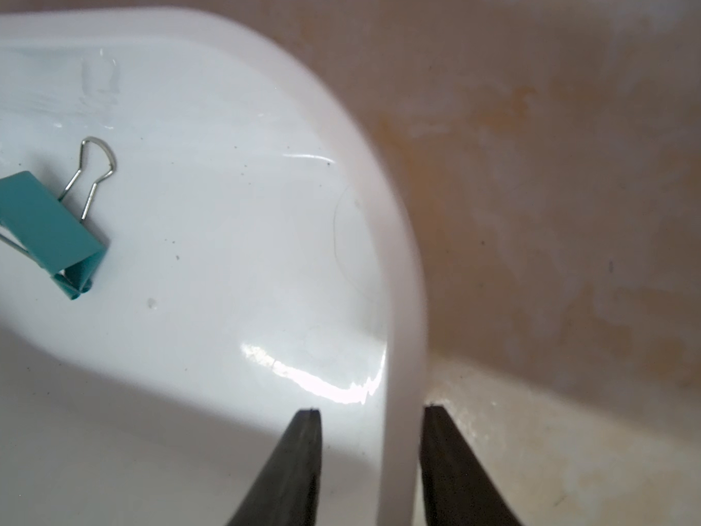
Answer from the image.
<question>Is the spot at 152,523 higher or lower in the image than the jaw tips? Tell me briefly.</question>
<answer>In the image, the spot at 152,523 appears lower than the jaw tips.</answer>
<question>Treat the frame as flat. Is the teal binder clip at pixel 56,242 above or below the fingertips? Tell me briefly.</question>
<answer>In the frame, the teal binder clip at pixel 56,242 is above the fingertips.</answer>
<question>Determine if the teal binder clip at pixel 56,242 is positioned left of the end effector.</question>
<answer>Yes</answer>
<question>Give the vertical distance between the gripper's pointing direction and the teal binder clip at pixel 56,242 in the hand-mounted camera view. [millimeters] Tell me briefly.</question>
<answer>21 mm up in the wrist view.</answer>
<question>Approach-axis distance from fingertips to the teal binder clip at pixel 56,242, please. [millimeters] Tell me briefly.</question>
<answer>69 mm forward.</answer>
